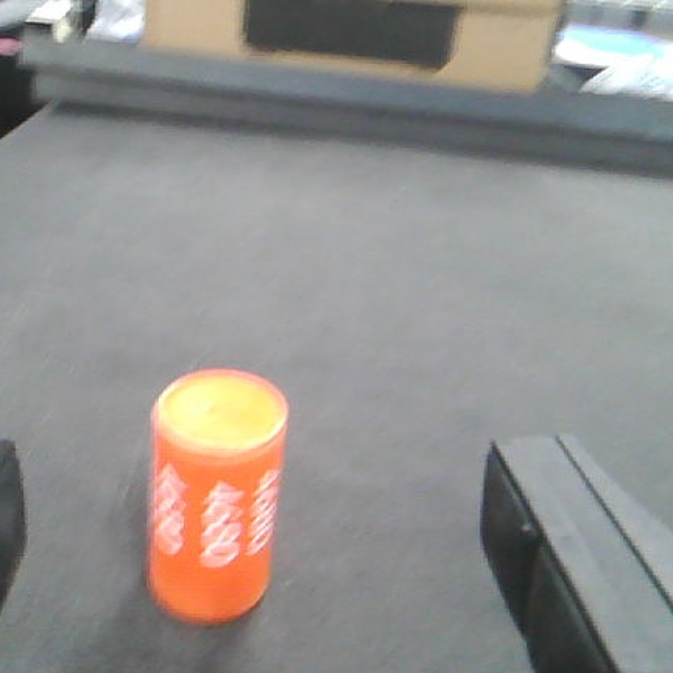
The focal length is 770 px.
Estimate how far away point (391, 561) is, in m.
0.32
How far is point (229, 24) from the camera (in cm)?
84.1
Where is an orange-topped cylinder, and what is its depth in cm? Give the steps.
Location: (218, 419)
Edges: (149, 493), (276, 498)
Size in pixels = sqrt((276 - 149)**2 + (498 - 493)**2) = 127 px
True size ~ 4.4 cm
Distance from the camera = focal length * true size / size in pixels = 770 * 4.4 / 127 = 26.7 cm
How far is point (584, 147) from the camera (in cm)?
85.9
